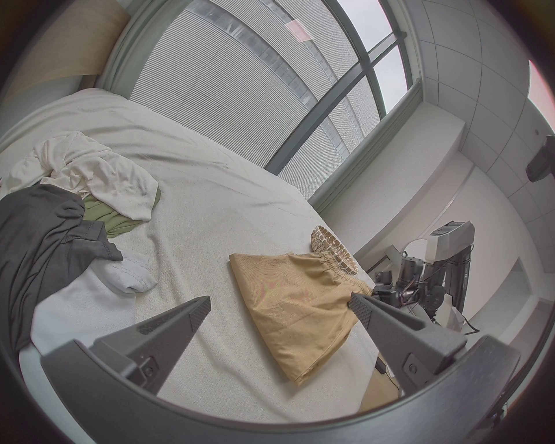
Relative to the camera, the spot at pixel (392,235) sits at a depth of 209.1 cm.
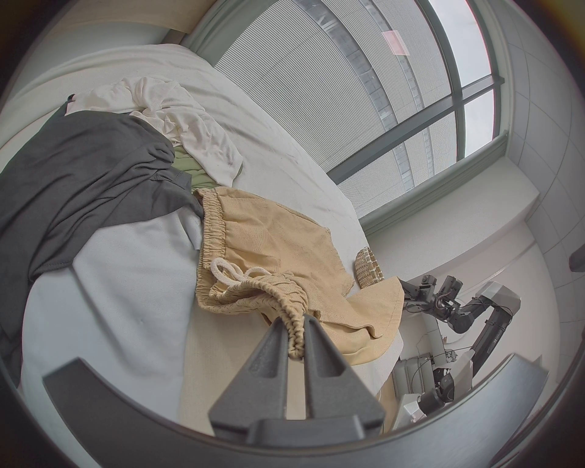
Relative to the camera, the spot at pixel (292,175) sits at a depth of 58.0 cm.
